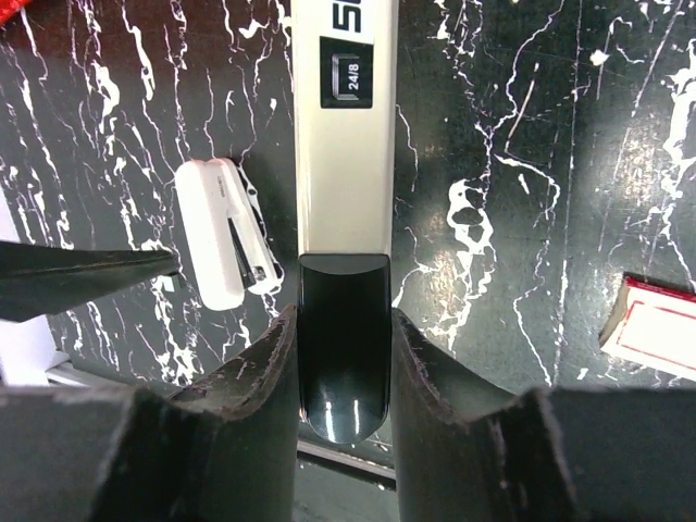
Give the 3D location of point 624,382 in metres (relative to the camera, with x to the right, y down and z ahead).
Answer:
(0.151, 0.065, 0.233)

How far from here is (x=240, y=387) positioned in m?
0.080

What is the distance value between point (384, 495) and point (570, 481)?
35.7 cm

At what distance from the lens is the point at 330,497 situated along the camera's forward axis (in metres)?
0.382

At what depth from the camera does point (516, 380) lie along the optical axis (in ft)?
0.865

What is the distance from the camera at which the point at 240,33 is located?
0.279 meters

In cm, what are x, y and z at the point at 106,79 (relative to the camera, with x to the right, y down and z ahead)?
(-20.6, -15.6, 35.3)

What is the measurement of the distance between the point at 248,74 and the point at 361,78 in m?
0.192

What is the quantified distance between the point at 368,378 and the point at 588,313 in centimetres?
15.9

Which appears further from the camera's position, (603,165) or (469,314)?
(469,314)

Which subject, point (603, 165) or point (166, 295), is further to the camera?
point (166, 295)

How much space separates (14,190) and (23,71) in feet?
0.475

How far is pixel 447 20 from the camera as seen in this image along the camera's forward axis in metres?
0.219

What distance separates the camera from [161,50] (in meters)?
0.315

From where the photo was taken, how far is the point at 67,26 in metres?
0.355

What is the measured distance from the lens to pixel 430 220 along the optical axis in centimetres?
25.8

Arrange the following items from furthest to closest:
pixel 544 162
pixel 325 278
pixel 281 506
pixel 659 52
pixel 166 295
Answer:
pixel 166 295
pixel 544 162
pixel 659 52
pixel 325 278
pixel 281 506
